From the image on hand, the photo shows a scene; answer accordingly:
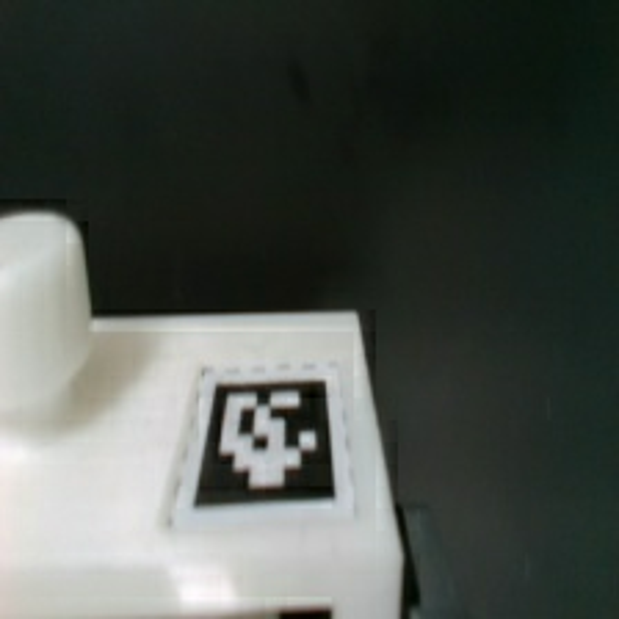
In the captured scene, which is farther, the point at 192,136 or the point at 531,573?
the point at 531,573

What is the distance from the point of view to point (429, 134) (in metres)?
0.107

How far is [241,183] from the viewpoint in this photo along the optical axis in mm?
107

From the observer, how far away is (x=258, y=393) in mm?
77

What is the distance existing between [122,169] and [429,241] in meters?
0.076

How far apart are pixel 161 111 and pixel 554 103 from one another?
94 mm

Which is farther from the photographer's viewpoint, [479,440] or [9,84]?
[479,440]

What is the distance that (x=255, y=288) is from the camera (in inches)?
4.38

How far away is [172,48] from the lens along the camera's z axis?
0.101 meters

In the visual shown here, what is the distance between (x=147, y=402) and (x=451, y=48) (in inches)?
3.15

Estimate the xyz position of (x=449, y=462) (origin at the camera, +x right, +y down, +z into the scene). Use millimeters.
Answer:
(38, 25, 122)

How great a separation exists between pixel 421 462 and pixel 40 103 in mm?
108

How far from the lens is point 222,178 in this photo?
10.6 cm

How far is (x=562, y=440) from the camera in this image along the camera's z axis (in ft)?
0.401

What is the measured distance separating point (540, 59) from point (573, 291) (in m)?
0.036

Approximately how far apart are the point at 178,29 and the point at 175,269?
0.032m

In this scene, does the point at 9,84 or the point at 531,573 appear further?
the point at 531,573

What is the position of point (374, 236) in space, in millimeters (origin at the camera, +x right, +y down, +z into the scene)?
(15, -10, 110)

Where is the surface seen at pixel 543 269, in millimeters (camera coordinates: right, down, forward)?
(59, -5, 114)

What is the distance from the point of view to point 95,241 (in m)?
0.108

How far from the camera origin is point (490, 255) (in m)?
0.112
